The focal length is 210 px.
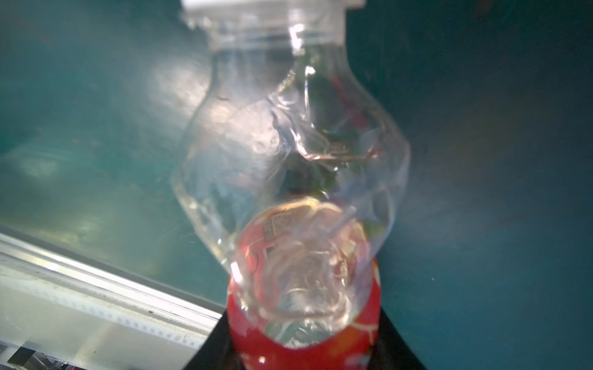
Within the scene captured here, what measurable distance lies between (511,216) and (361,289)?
103 millimetres

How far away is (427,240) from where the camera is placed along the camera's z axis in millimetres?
129

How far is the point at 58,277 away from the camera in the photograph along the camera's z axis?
22.7 centimetres

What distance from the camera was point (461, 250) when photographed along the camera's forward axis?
130 mm

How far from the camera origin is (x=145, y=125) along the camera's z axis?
0.11 metres

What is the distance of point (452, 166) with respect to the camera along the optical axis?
0.10 m

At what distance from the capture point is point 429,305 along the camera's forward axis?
0.17 metres

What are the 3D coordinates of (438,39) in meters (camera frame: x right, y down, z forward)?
(0.051, -0.045, 0.075)

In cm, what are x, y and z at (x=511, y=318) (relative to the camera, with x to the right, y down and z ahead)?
(16.5, 10.7, 16.1)

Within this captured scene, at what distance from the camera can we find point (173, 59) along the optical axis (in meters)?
0.09

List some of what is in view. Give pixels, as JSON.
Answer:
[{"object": "red-and-green labelled bottle", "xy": [289, 161]}]

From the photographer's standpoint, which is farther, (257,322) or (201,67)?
(201,67)

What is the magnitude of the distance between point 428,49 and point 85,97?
0.16 meters

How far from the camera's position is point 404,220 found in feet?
0.40

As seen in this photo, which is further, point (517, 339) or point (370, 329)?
point (517, 339)

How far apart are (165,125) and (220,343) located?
0.10 metres

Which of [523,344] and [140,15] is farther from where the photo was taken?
[523,344]

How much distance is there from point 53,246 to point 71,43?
20.9 cm
